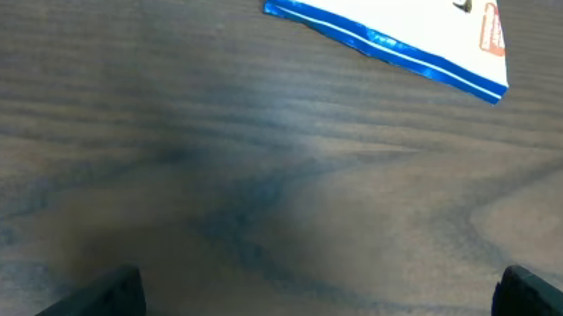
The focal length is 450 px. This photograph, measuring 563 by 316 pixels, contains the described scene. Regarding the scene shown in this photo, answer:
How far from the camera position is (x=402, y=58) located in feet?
0.756

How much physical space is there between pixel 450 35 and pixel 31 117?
0.649ft

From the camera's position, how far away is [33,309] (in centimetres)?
16.7

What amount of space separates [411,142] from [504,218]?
6.1cm

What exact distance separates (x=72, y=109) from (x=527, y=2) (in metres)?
0.279

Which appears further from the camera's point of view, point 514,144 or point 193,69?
point 514,144

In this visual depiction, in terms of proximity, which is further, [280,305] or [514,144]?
[514,144]

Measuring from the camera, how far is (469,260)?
0.687 ft

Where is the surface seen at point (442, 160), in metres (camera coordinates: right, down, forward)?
(0.083, 0.001, 0.225)

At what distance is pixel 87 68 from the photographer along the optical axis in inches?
7.89

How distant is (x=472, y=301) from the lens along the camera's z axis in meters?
0.203

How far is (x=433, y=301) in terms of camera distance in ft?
0.653

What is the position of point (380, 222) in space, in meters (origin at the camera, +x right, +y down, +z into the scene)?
(0.046, 0.030, 0.206)

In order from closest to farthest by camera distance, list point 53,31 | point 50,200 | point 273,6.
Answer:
point 50,200
point 53,31
point 273,6

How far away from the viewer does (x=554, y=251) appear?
0.725 feet

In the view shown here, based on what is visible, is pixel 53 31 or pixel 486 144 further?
pixel 486 144

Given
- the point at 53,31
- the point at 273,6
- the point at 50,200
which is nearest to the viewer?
the point at 50,200

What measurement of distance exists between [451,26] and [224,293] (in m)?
0.169

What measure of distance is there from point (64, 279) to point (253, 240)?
71mm

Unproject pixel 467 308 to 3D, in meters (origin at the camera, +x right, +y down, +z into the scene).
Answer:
(0.085, 0.069, 0.201)

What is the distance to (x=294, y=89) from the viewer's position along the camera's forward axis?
219 millimetres

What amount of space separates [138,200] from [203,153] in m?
0.033

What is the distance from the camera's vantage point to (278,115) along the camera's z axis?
213 millimetres
